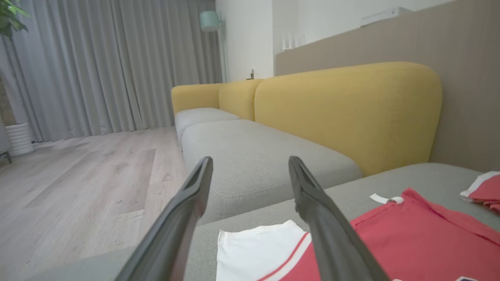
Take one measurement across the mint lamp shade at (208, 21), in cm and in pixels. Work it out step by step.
Actual span ≈ 28.0 cm
Edge pixels: (200, 21), (219, 21)
Span in pixels = 219 - 200 = 19 px
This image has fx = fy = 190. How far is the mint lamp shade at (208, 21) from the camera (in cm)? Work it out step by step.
Depth = focal length × actual span / span in pixels = 190 × 28.0 / 19 = 280.0 cm
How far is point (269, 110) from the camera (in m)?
1.366
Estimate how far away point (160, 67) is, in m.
3.074
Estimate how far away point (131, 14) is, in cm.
274.7
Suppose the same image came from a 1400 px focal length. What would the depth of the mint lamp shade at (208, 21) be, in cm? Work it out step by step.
Depth = focal length × actual span / span in pixels = 1400 × 28.0 / 19 = 2063.2 cm
